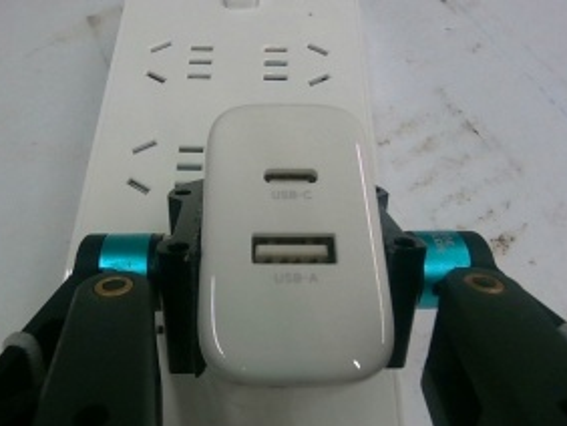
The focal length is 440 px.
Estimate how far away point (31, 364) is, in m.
0.068
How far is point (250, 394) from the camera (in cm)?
10.2
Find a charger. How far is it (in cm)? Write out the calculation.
Location: (292, 242)
Opposite edges: (202, 245), (381, 245)
Size in the image = 381 - 202 = 179 px
Physical size ≈ 3.4 cm
Depth = focal length × physical size / size in the image = 440 × 3.4 / 179 = 8.4 cm
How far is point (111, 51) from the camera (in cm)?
19.1
